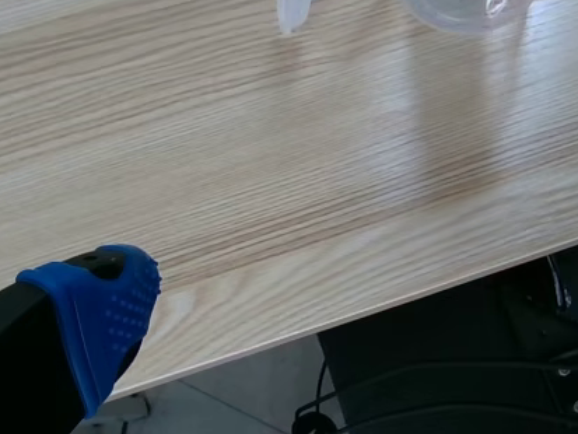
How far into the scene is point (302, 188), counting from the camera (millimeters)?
The camera is 262 mm from point (302, 188).
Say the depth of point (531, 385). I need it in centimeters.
Approximately 41.7 cm.
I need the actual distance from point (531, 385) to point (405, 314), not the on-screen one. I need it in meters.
Close to 0.114 m.
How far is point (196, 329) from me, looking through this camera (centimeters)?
Approximately 24.7 cm.
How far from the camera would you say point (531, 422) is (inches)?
Approximately 16.1 in.
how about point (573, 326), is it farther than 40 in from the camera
no
